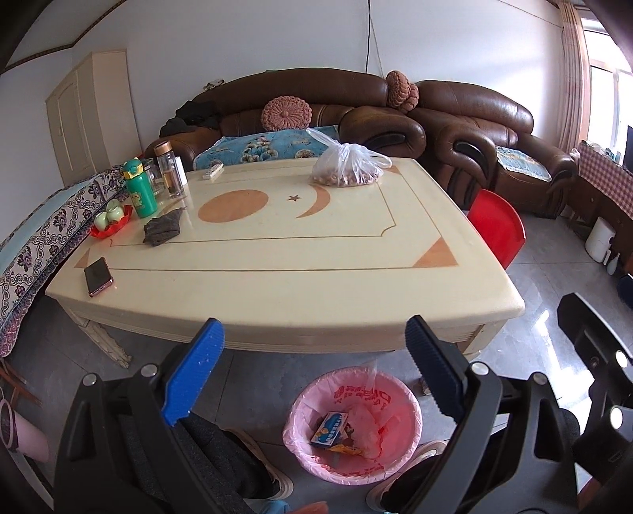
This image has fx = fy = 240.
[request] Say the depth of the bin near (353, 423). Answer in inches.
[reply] Approximately 20.0in
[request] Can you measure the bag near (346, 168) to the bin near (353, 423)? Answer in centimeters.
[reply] Approximately 71.5cm
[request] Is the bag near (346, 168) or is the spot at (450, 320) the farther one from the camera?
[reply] The bag near (346, 168)
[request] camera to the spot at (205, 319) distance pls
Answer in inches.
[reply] Approximately 14.1in
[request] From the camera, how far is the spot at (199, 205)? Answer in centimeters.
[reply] Approximately 68.5cm
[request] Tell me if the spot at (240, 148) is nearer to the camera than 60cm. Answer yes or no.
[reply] No
